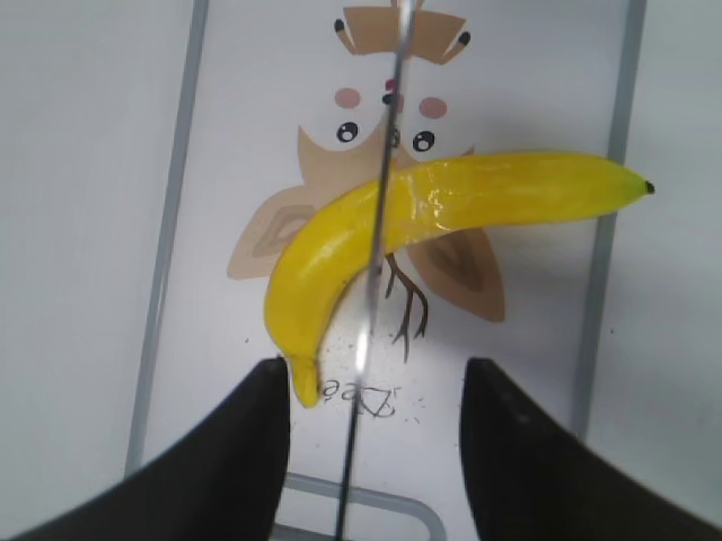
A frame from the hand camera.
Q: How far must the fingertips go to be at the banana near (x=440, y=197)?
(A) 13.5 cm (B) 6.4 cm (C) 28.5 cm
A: A
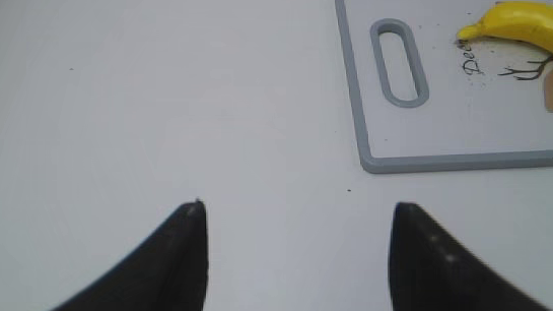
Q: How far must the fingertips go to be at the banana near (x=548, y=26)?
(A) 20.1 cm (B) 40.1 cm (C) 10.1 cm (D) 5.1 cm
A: B
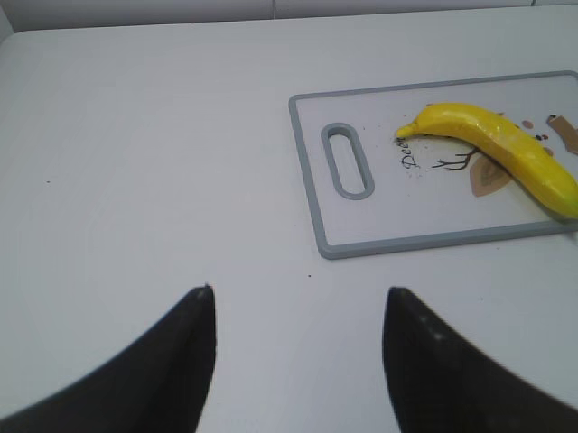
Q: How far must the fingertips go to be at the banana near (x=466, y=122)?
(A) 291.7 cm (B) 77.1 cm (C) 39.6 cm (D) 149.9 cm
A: C
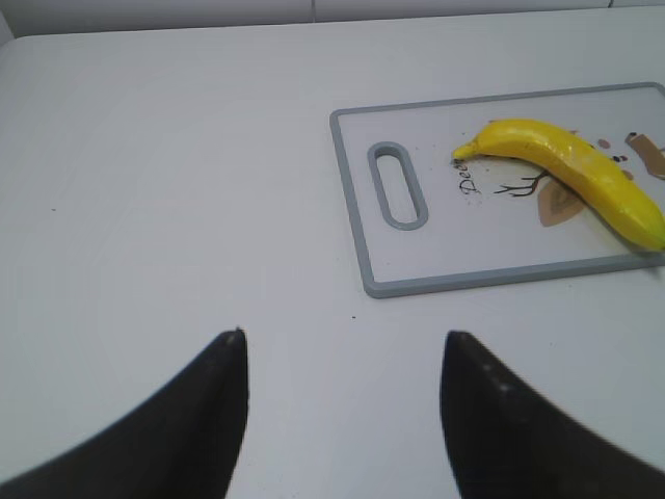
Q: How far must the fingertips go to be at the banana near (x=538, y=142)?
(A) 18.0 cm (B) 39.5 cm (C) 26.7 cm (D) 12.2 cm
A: B
